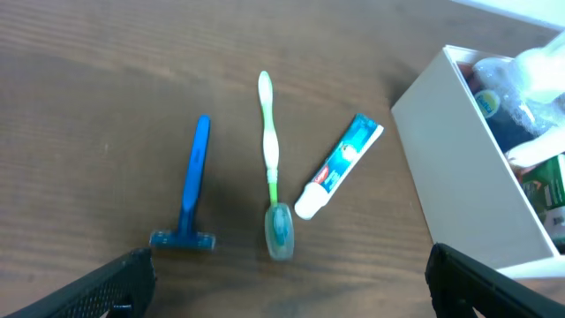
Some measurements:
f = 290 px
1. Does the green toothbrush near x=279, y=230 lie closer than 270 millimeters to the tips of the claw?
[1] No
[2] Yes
[2]
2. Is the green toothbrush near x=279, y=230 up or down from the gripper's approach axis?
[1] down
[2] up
[1]
